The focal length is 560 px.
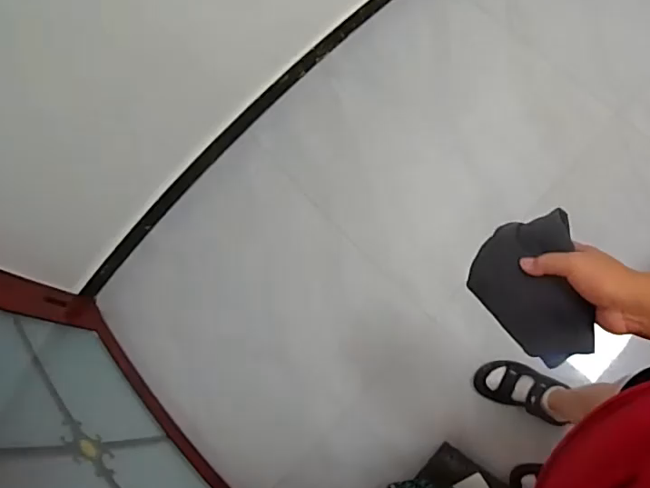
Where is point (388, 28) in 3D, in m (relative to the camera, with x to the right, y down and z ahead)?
(0.174, -0.661, 1.640)

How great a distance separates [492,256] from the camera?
543 mm

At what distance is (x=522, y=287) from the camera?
0.51 metres

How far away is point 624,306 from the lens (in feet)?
1.38

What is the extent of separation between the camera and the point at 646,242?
1.30 metres

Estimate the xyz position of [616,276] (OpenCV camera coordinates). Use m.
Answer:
(0.244, 0.033, 0.429)

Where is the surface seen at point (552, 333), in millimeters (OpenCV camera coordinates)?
(209, 89, 492)

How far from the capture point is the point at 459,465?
1219 millimetres

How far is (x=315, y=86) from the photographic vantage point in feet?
5.42

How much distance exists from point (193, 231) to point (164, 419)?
1.791ft

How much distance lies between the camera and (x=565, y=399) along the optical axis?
114.3cm

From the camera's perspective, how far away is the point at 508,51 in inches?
58.52

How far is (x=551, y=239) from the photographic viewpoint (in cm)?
49.1
